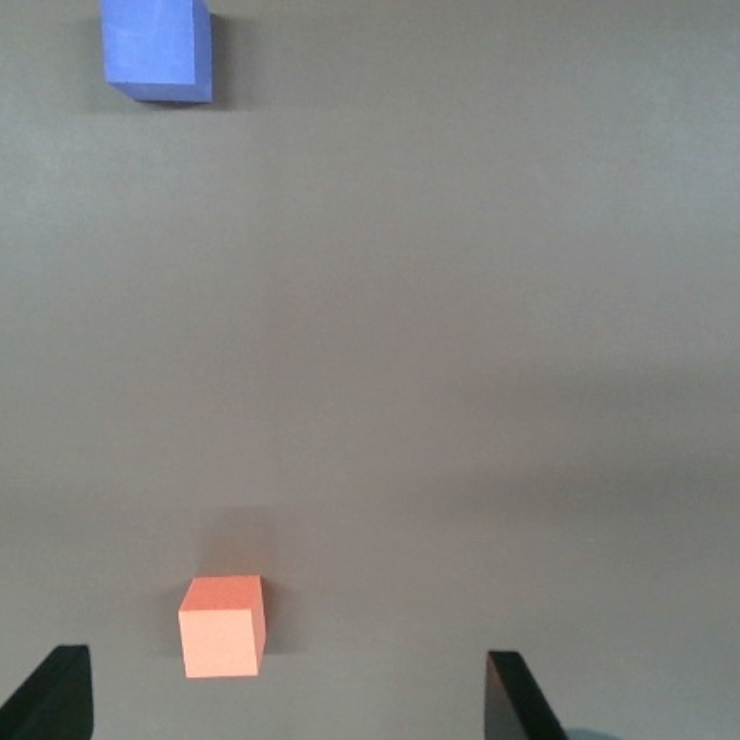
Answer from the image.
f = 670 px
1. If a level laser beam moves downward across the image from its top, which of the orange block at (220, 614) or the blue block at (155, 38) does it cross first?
the blue block
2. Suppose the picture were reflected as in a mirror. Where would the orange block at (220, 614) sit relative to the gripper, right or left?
right
